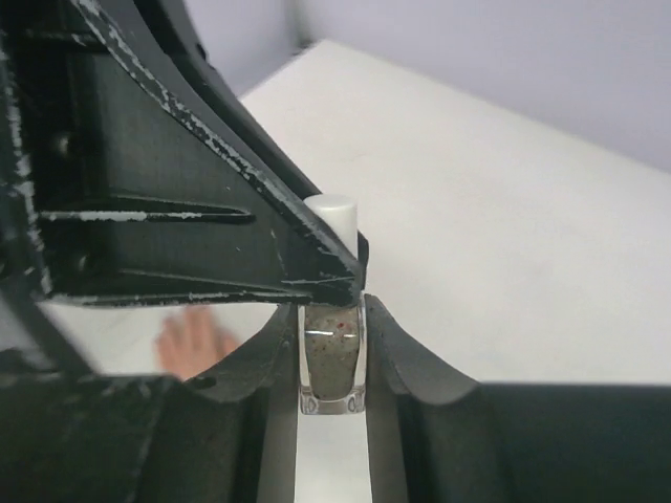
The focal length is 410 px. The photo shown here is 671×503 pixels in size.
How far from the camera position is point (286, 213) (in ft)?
0.34

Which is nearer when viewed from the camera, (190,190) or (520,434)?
(520,434)

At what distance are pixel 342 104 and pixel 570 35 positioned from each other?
0.36m

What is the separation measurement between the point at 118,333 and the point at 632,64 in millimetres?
738

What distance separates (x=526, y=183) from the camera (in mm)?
607

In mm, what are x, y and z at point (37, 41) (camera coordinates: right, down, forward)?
(-62, -44, 84)

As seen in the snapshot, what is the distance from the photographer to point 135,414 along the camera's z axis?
1.34 inches

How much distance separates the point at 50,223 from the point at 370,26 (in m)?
0.76

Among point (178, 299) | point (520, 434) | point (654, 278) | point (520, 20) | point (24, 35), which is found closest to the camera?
point (520, 434)

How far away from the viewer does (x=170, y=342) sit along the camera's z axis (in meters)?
0.47

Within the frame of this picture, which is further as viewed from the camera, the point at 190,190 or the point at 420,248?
the point at 420,248

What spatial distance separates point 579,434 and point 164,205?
3.85 inches

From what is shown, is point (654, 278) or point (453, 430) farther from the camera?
point (654, 278)

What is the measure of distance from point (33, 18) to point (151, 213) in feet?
0.15

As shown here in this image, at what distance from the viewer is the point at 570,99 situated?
0.60m

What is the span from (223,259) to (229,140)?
0.101ft

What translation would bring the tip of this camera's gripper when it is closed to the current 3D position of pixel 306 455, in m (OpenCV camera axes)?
(-0.030, 0.188, 0.272)

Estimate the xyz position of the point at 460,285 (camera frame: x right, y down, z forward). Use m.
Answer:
(0.158, 0.037, 0.522)

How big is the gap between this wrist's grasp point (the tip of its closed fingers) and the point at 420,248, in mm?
422

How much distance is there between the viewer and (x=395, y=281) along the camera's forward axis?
1.735ft

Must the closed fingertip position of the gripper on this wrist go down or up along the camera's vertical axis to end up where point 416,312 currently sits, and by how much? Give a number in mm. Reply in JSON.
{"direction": "down", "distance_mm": 51}

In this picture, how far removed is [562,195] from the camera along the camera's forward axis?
59.1 centimetres

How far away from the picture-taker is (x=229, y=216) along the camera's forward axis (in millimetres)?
105

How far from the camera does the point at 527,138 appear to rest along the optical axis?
25.85 inches

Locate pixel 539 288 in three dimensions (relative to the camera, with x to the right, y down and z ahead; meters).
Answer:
(0.256, 0.040, 0.514)

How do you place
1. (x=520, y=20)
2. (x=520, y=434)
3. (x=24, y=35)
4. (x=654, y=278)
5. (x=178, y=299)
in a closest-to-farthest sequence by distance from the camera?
(x=520, y=434), (x=24, y=35), (x=178, y=299), (x=654, y=278), (x=520, y=20)

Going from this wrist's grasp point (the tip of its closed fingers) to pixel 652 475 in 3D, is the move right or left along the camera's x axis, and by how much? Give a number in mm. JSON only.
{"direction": "right", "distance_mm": 24}
